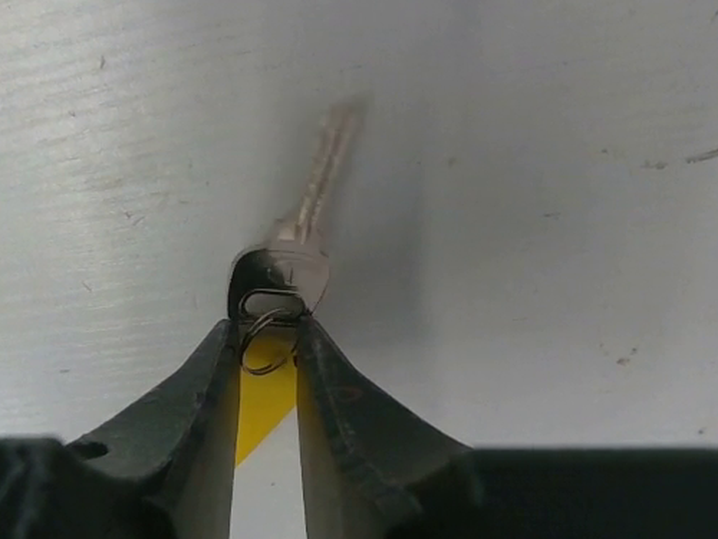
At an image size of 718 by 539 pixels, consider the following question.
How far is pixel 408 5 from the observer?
12.1 centimetres

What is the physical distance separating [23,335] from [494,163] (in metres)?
0.12

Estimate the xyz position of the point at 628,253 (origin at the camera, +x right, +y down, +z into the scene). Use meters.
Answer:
(0.061, -0.004, 0.152)

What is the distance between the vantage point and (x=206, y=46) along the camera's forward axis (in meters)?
0.12

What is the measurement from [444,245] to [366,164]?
0.088ft

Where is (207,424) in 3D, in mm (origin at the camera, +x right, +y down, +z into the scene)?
(-21, 21, 83)

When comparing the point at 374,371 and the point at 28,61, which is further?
the point at 374,371

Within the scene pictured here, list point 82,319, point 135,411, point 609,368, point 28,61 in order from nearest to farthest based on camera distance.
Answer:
1. point 135,411
2. point 28,61
3. point 82,319
4. point 609,368

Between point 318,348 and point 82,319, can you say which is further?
point 82,319

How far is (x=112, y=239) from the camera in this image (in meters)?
0.14

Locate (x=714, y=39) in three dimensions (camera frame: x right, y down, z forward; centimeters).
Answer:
(6.9, -4.5, 13.2)

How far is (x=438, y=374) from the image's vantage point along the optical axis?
16.2 centimetres

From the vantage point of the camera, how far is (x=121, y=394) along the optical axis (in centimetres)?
15.5

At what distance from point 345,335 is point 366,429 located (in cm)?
7.1

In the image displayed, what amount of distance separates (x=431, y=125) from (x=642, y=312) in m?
0.07

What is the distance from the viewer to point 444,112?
0.433 ft

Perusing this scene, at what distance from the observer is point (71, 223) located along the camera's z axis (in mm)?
133

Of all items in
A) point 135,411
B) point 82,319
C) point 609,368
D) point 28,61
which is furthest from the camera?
point 609,368

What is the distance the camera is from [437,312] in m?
0.15

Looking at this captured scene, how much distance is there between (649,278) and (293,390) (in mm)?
89

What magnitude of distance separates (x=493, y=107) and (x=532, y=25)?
0.02m

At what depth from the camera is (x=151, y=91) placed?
12.2 cm

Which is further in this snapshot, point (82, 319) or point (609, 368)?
point (609, 368)
